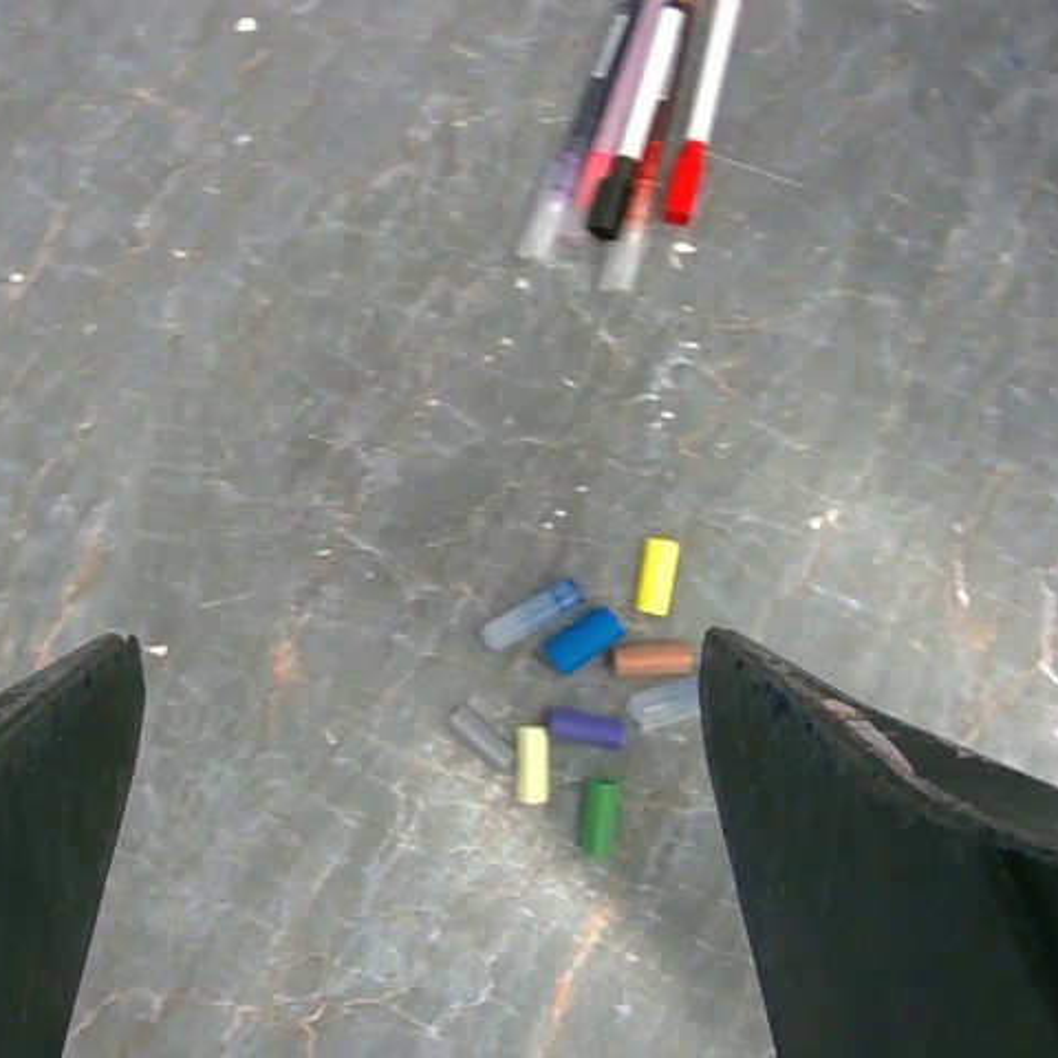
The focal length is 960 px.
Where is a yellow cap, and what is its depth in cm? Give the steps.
Position in the image: (664, 549)
Edges: (651, 614), (664, 538)
Size in the image = sqrt((664 - 651)^2 + (614 - 538)^2) = 77 px
True size ≈ 3.1 cm
Distance = focal length * true size / size in the image = 960 * 3.1 / 77 = 38.6 cm
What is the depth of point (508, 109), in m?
0.418
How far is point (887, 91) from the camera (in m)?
0.399
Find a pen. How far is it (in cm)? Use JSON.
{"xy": [691, 166], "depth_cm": 39.9}
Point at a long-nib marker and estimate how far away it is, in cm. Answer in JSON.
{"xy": [657, 76], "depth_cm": 39.8}
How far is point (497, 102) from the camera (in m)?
0.419
